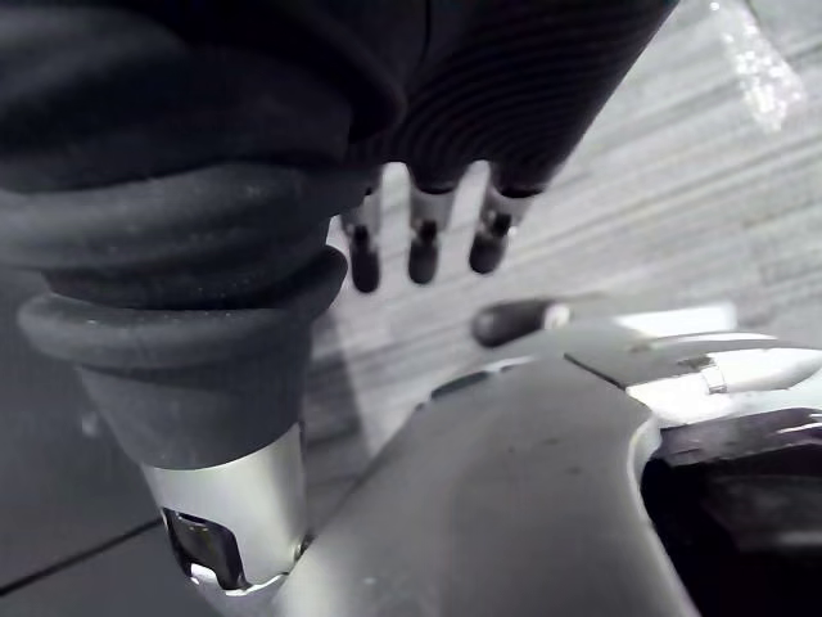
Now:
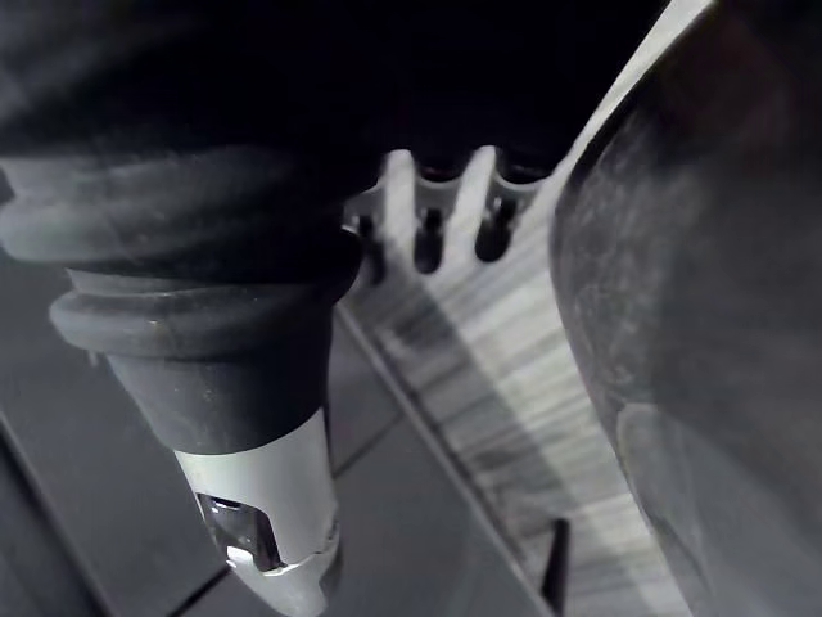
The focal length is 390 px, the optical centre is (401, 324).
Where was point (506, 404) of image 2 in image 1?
hidden
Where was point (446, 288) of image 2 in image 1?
[360, 350]
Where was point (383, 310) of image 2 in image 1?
hidden
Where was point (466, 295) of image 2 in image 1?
[378, 363]
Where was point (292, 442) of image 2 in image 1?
on the gripper
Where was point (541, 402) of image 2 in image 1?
hidden
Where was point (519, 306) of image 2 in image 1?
[423, 392]
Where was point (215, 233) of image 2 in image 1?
on the gripper
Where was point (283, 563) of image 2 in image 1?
on the gripper
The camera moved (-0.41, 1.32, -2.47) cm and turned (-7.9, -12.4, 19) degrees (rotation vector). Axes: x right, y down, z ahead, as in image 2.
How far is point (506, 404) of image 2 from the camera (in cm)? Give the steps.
In image 1: hidden, so can't triangulate
Estimated depth ~ 67.8 cm
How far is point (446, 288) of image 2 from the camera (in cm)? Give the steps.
In image 1: (360, 350)
Lens distortion: small
With the camera's turn undone = (360, 350) rotated by (7.9, 12.4, -19) degrees = (445, 295)
Disparity in y = 295 - 288 = 7 px, too small to triangulate
Estimated depth ~ 67.9 cm
